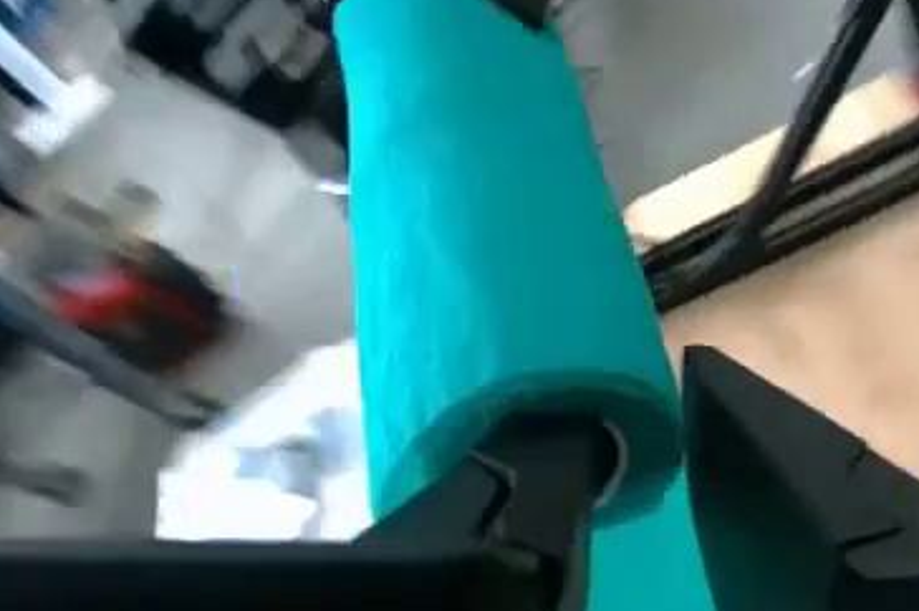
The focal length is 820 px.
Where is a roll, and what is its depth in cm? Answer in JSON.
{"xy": [488, 263], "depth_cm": 10.2}
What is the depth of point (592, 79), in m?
2.64
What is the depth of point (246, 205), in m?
3.04
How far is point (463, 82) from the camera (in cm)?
13.2
